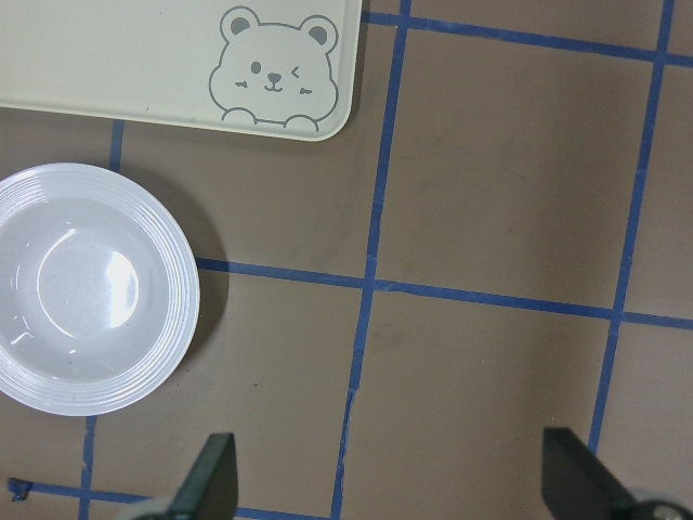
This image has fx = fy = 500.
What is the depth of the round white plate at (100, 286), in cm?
44.3
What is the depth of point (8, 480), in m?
0.49
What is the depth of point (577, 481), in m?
0.12
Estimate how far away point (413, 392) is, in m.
0.48
